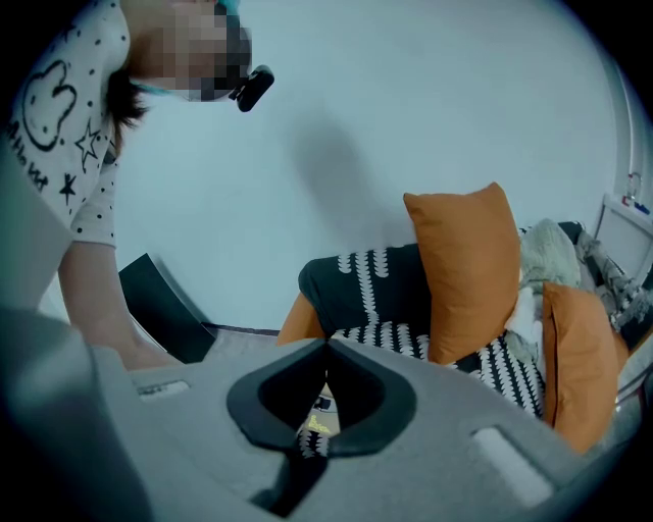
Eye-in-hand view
- The surface at (337, 269) is less than 0.25 m from camera, true? (yes/no)
- No.
- Please determine whether the surface at (354, 338) is closer to the camera than the surface at (349, 159). (yes/no)
- No.
- In terms of depth, which comes first from the camera: the surface at (422, 336) or the surface at (363, 135)?
- The surface at (363, 135).
